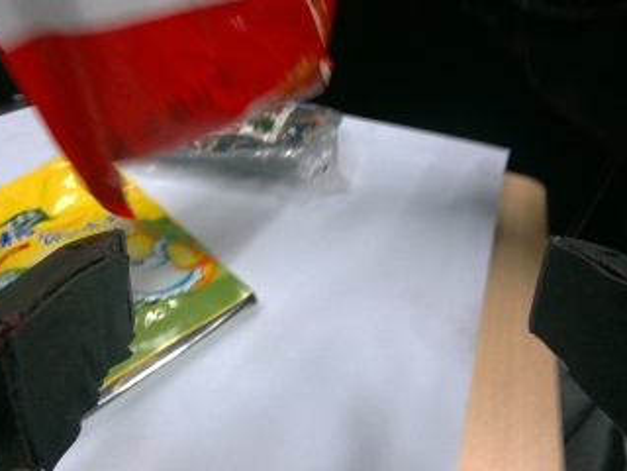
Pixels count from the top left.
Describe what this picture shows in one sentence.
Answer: A blurry red package is at the top of the view above a white surface on which a yellow and green packet and a clear plastic-wrapped item lie, with dark gripper fingers at both sides.
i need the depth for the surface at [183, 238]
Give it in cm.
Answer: The depth is 26.5 cm.
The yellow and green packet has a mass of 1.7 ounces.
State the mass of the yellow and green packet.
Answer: The yellow and green packet has a mass of 1.7 ounces.
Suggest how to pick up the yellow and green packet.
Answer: Grip it gently by its edges.
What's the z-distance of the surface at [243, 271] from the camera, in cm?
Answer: The camera is 27.1 cm from the surface at [243, 271].
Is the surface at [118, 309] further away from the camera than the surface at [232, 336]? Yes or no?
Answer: no
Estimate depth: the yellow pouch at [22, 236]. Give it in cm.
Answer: Approximately 24.6 cm.
